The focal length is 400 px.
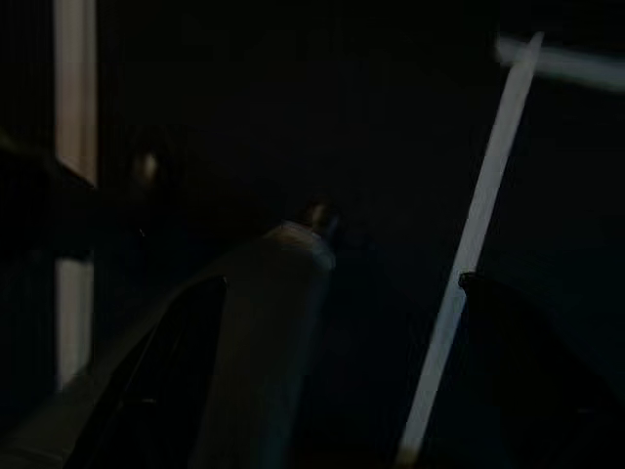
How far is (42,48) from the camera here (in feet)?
1.878

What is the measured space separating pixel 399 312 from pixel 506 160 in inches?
10.43

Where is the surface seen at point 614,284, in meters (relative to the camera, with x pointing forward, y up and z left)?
(0.573, -0.081, -0.439)

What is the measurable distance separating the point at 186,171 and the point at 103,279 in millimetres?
211

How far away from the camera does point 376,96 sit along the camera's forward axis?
1.809ft

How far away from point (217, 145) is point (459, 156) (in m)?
0.347

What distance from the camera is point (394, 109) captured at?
1.814 ft

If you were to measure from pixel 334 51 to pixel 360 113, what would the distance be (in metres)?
0.093

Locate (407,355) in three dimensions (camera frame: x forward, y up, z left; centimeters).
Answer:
(60.0, -19.2, -14.3)

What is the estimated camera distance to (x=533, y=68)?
1.770 ft

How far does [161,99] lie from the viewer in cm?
56.7

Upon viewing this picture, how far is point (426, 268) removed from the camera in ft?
1.901

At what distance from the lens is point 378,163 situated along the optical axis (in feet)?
1.846

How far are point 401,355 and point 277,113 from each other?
0.403m

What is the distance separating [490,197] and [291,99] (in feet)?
1.038

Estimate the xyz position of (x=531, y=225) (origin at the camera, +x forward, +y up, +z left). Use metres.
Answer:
(0.566, 0.005, -0.314)

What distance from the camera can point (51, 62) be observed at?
22.45 inches

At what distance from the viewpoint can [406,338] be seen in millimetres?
595
